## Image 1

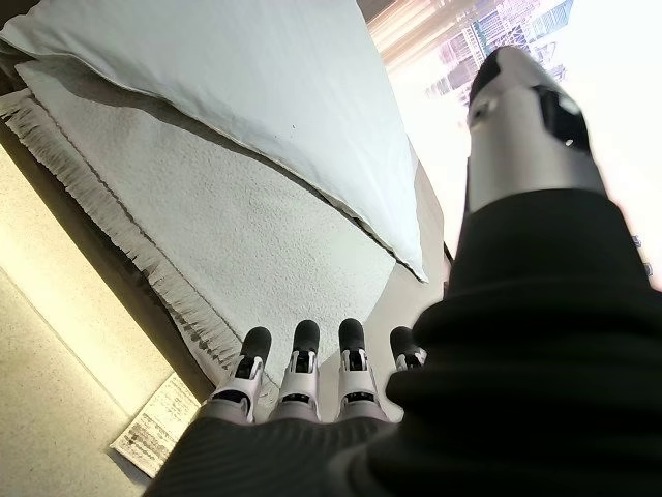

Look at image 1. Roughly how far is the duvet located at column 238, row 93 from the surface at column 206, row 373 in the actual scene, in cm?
48.5 centimeters

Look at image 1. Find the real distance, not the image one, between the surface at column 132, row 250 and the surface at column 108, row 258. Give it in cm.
5.7 centimeters

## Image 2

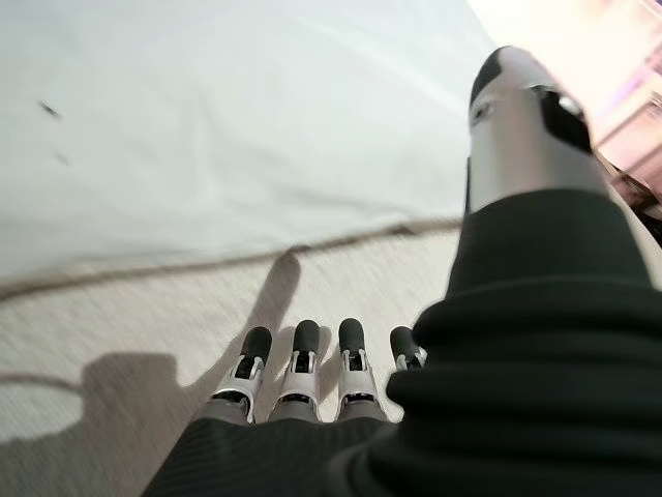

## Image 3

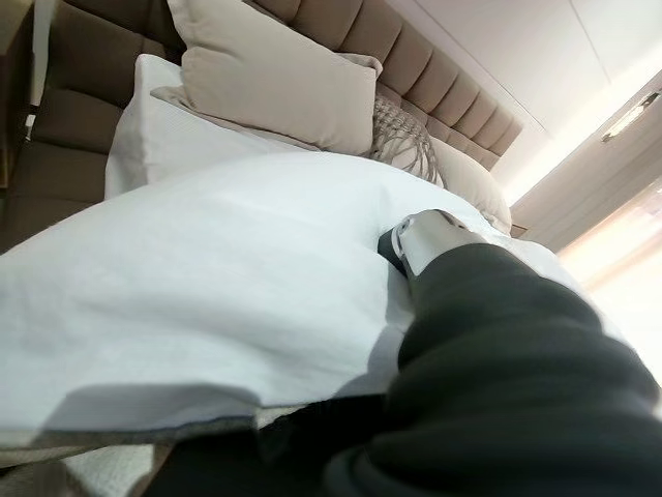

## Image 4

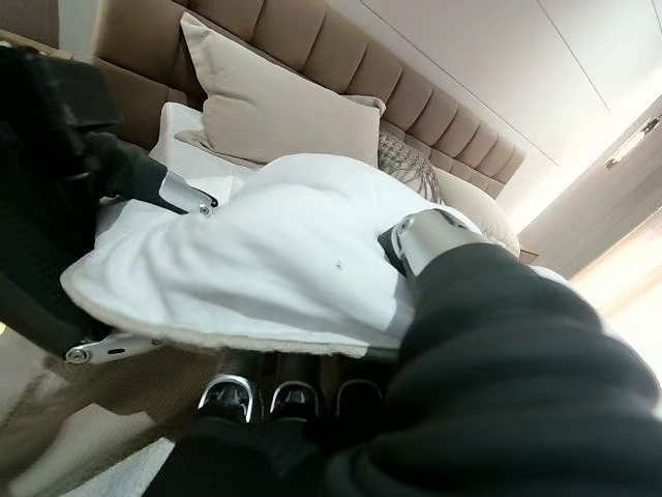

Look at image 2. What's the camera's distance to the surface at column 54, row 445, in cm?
14.7 centimeters

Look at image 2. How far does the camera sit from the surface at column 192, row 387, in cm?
16.9 centimeters

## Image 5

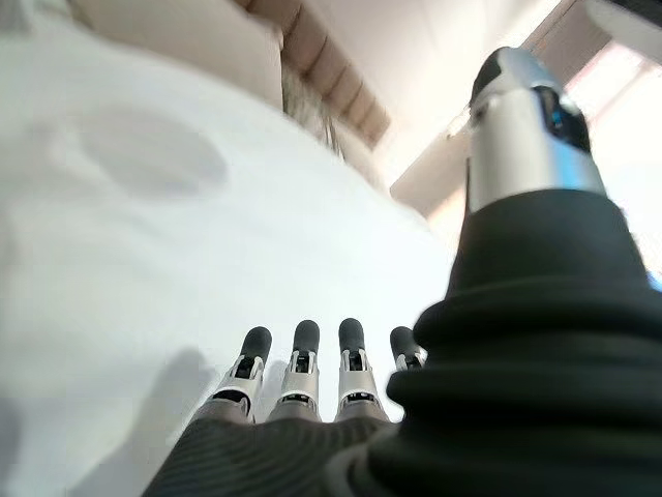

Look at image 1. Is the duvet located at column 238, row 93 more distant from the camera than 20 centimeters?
Yes

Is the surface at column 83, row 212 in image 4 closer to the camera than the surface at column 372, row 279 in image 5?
Yes

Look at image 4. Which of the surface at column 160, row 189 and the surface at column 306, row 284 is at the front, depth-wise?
The surface at column 306, row 284

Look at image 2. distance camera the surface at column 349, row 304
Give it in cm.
20.3 centimeters

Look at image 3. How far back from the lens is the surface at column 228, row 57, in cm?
76.7 centimeters

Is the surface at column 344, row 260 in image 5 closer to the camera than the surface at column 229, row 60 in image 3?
Yes

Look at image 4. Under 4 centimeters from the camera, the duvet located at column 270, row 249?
No

